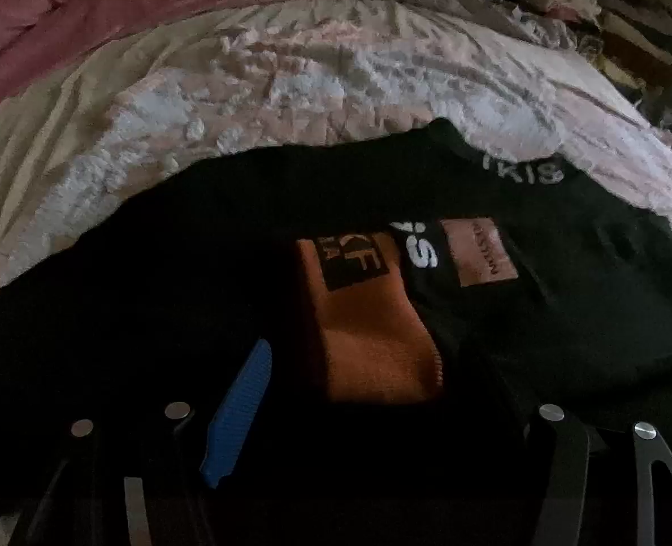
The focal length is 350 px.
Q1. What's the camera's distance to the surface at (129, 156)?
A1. 0.216m

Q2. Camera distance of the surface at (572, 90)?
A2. 0.476m

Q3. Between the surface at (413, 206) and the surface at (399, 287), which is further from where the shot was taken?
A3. The surface at (413, 206)

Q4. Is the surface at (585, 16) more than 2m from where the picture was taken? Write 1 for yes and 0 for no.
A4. 0

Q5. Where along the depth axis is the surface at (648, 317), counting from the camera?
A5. 0.176m

